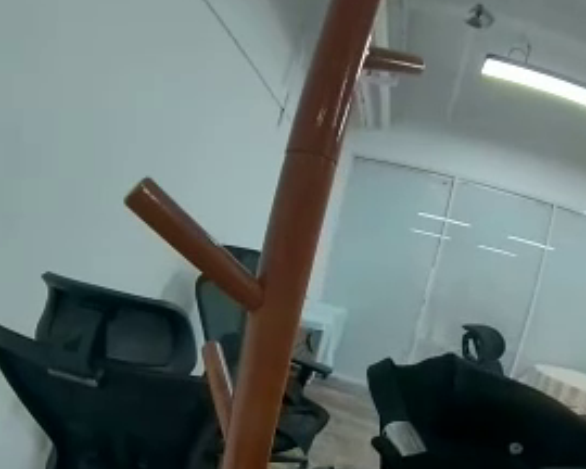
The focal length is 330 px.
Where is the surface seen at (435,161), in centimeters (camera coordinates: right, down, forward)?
(139.7, -77.4, 313.4)

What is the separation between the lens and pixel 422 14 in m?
2.56

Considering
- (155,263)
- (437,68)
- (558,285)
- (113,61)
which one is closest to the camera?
(113,61)

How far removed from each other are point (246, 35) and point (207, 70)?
1.247 ft

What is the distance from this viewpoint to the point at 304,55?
235.6 cm

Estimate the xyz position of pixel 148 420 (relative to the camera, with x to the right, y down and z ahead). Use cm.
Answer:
(-31.4, 37.1, 58.8)

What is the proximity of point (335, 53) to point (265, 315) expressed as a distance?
6.22 inches

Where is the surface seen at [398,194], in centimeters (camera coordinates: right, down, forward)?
(104.2, -42.8, 321.3)

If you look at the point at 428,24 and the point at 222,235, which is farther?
the point at 428,24

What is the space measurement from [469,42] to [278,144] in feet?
4.93

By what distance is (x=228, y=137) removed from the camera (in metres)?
1.70

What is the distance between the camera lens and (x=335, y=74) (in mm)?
187

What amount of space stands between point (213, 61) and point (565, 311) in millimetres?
3522

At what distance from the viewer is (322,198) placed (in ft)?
0.62

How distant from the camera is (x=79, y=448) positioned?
0.64m

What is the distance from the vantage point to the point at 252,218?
2.14 m

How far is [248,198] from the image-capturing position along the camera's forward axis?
6.684 ft

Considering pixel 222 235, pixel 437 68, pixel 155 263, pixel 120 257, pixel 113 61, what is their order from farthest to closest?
pixel 437 68, pixel 222 235, pixel 155 263, pixel 120 257, pixel 113 61

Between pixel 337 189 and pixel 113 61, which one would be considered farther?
pixel 337 189

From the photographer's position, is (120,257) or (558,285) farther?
(558,285)

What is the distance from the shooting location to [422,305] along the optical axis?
2.98 metres

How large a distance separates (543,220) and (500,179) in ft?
1.97

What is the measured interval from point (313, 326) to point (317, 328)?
3.5 centimetres
